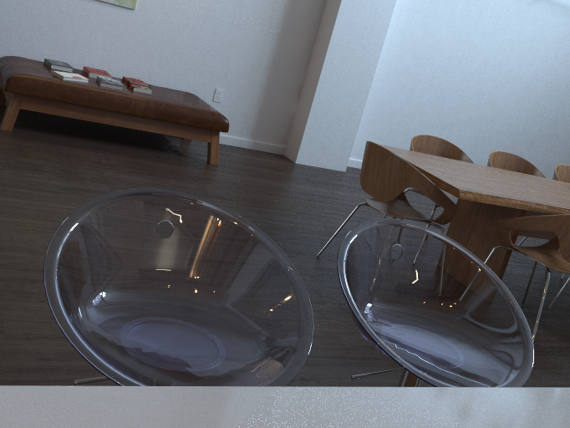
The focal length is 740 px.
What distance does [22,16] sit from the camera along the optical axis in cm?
623

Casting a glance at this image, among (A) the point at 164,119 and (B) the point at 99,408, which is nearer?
(B) the point at 99,408

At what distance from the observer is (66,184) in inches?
190

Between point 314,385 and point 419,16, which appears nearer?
point 314,385

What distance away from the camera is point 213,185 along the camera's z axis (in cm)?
575

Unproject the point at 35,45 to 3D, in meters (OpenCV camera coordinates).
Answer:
(-2.13, -1.44, 6.36)

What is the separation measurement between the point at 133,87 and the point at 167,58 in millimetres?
807

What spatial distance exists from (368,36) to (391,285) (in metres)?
5.71

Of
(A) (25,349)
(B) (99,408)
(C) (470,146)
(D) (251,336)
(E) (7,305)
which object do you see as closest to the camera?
(B) (99,408)

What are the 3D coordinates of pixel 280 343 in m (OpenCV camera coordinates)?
(-0.01, 0.26, 1.49)

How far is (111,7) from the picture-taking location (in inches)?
255

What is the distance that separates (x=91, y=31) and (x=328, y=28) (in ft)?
7.32

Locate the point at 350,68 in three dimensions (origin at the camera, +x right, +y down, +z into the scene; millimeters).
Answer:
(654, -1454, 7305)

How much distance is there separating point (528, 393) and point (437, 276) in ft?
1.65

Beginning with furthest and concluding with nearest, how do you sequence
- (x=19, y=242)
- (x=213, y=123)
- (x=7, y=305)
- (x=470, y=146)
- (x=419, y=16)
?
(x=470, y=146) > (x=419, y=16) > (x=213, y=123) > (x=19, y=242) > (x=7, y=305)

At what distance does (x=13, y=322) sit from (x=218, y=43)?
451 cm

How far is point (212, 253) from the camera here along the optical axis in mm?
1627

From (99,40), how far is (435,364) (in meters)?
5.58

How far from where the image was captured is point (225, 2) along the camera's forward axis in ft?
22.5

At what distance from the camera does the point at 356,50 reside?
23.8ft

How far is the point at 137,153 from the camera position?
608cm

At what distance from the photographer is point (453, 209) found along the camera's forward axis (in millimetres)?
4440

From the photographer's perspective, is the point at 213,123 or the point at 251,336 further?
the point at 213,123
